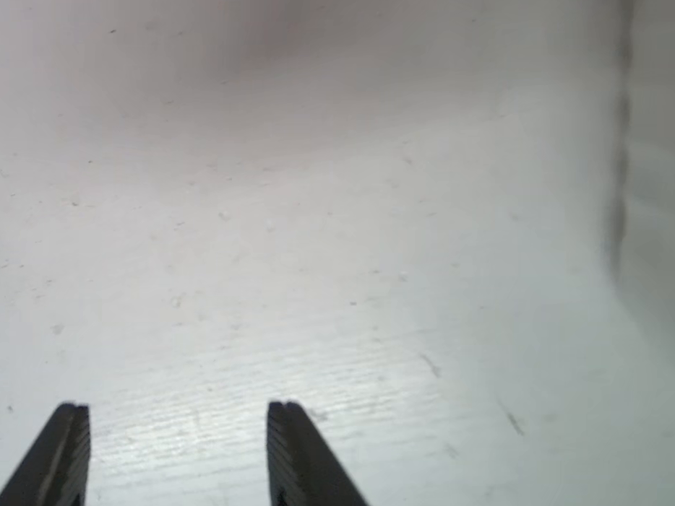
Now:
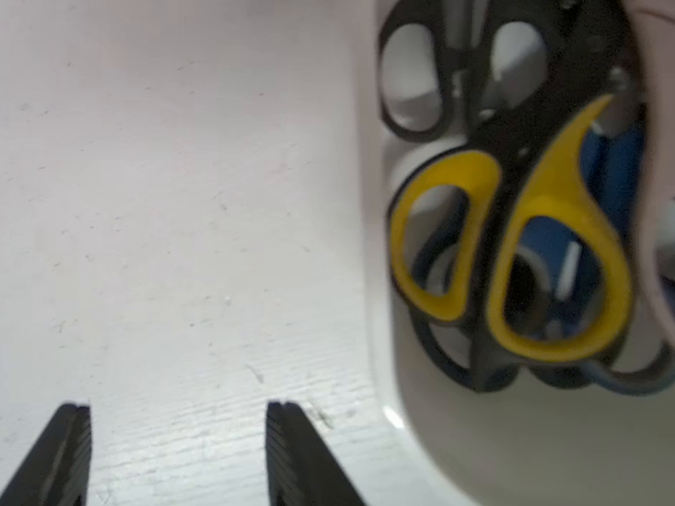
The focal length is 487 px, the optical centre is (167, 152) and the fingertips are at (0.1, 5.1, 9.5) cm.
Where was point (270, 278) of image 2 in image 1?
[463, 251]
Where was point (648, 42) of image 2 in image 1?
out of view
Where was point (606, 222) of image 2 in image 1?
out of view
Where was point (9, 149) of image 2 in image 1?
[127, 77]
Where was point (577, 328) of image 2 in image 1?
out of view
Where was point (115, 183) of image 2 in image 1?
[266, 126]
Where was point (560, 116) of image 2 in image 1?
out of view
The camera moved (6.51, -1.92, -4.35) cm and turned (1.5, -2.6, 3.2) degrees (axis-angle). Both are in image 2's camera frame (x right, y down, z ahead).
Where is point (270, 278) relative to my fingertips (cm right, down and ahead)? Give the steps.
In image 1: (463, 251)
Lens distortion: small
Corrected for the turn = (463, 251) rotated by (-1.5, 2.6, -3.2) degrees = (502, 250)
Disparity in x = 502 - 270 = 232 px
Pixels from centre = 502 - 167 = 335 px
Depth = (focal length × move right - pixels from centre × move ahead) / disparity = (487 × 6.51 - 335 × (-4.35)) / 232 = (3170.37 - (-1457.25)) / 232 = 4627.62 / 232 = 19.9 cm
Right of the camera ≈ 4.3 cm
Down from the camera ≈ 4.9 cm
Offset = (right, down, depth) - fingertips = (4.3, 4.9, 19.9) - (0.1, 5.1, 9.5) = (4.2, -0.2, 10.4) cm
Between the fingers? no
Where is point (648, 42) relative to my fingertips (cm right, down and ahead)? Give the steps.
In image 1: out of view, so can't triangulate
Estimated depth ≈ 14.0 cm
Right of the camera ≈ 13.9 cm
Down from the camera ≈ -2.9 cm
Offset = (right, down, depth) - fingertips = (13.9, -2.9, 14.0) - (0.1, 5.1, 9.5) = (13.8, -8.0, 4.5) cm
Between the fingers? no
